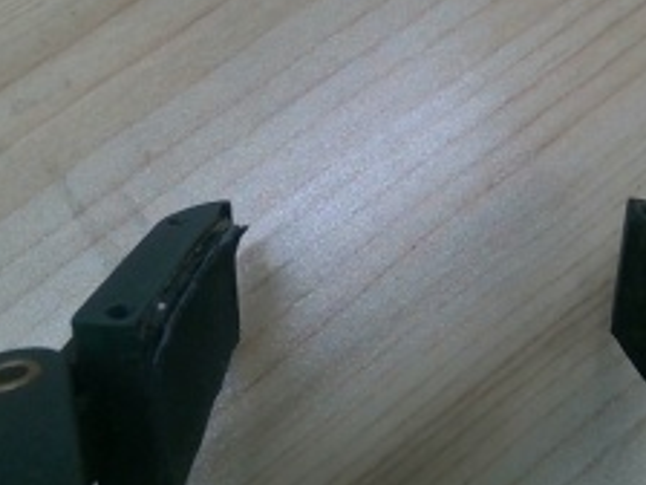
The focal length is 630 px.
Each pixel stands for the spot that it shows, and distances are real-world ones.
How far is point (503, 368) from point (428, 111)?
5.1cm

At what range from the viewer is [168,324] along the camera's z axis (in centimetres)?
7.2

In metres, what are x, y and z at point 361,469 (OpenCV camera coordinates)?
(0.007, 0.039, 0.111)

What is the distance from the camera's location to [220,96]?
0.408 feet

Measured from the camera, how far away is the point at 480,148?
120 millimetres

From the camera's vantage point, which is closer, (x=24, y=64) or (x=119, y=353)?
(x=119, y=353)

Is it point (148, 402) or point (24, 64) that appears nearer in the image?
point (148, 402)

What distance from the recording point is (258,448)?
11.3 centimetres

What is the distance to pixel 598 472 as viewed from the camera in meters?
0.11

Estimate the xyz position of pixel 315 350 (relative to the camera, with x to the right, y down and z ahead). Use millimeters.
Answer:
(-1, 19, 115)

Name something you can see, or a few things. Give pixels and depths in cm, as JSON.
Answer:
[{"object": "wooden desk", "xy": [186, 47], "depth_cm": 12.7}]

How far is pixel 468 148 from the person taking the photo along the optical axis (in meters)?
0.12

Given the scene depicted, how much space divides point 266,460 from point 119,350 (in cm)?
5.4

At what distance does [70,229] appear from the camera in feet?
0.40

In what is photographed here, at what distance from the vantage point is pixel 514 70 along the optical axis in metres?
0.12

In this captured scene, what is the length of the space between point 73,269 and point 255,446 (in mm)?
47
